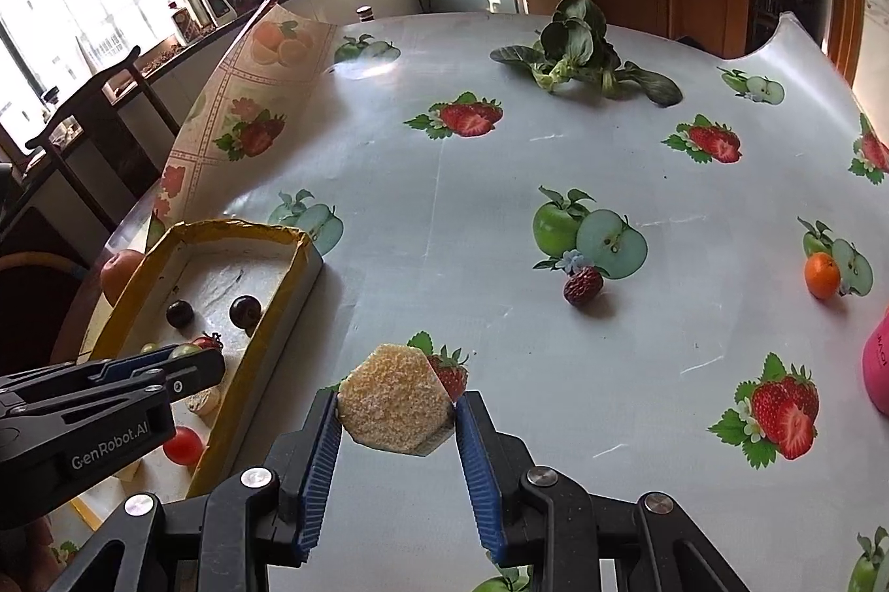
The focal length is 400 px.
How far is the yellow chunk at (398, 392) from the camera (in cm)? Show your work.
Actual size ≈ 3.5 cm
Edge pixels: (385, 451), (411, 342)
Size in the image = √((411 − 385)² + (451 − 342)²) = 112 px
Depth = focal length × actual size ÷ size in the image = 400 × 3.5 ÷ 112 = 12.5 cm
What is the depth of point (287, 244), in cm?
34.7
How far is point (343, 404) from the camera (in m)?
0.12
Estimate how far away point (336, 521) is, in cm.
21.9
